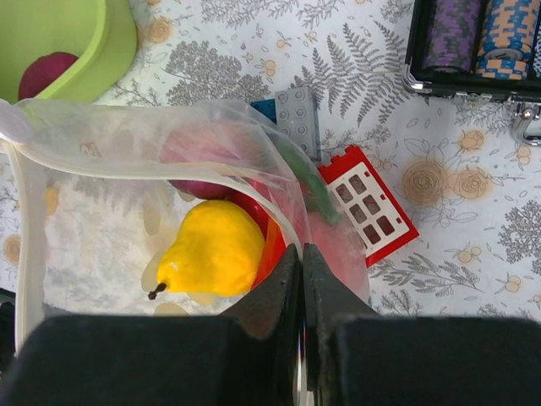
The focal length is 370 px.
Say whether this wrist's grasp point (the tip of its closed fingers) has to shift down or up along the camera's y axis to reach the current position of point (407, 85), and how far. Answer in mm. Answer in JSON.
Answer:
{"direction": "up", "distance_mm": 121}

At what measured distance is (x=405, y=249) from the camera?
33.7 centimetres

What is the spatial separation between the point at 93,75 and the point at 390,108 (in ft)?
0.98

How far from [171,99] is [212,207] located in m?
0.20

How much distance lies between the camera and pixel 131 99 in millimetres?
435

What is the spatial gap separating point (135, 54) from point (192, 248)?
289 mm

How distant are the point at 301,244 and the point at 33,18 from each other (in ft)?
1.70

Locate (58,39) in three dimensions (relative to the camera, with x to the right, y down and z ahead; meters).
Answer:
(-0.255, -0.198, 0.466)

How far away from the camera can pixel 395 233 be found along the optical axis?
310 mm

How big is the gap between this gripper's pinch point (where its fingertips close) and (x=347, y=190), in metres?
0.18

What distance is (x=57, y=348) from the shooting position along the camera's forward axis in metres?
0.03

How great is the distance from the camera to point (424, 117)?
33.0 centimetres

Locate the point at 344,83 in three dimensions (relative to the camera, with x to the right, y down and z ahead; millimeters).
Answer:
(73, -117, 355)

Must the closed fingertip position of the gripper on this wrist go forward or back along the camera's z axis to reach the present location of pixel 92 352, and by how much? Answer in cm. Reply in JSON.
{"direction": "back", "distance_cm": 11.5}

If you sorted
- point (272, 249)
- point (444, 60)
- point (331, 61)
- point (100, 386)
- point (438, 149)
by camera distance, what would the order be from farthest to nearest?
point (331, 61), point (438, 149), point (444, 60), point (272, 249), point (100, 386)

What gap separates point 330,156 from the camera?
36.0 cm

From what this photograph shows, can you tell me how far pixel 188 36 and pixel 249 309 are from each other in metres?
0.40

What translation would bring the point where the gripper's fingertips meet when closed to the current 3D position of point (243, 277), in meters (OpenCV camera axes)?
(-0.032, 0.032, 0.110)

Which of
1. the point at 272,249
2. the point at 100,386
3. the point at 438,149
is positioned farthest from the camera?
the point at 438,149

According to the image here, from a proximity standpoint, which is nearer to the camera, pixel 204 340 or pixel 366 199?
pixel 204 340

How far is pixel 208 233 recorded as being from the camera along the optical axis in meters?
0.26

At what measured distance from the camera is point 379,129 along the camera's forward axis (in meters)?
0.34

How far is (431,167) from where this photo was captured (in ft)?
1.08

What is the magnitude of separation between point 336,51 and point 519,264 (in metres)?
0.26

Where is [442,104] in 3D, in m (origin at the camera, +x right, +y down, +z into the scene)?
(0.159, -0.091, 0.324)

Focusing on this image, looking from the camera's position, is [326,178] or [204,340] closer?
[204,340]
